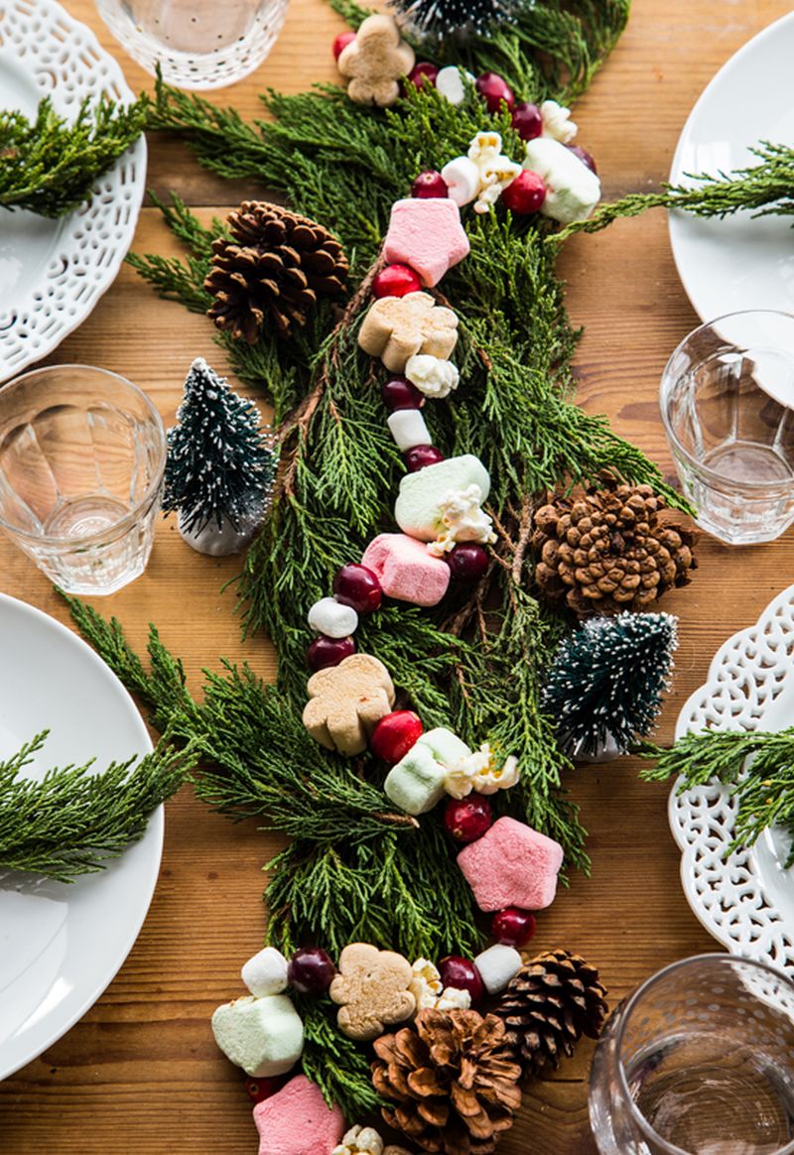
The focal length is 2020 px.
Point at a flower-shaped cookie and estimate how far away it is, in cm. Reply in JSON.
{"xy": [371, 990], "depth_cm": 80.6}
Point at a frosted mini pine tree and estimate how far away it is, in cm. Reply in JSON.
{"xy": [217, 465], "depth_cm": 85.1}
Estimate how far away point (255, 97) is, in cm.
95.7
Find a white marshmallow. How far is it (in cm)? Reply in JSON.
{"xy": [260, 1034], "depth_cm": 80.9}
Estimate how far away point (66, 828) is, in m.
0.82
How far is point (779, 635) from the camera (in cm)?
85.7
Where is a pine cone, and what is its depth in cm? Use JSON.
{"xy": [610, 548], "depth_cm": 84.7}
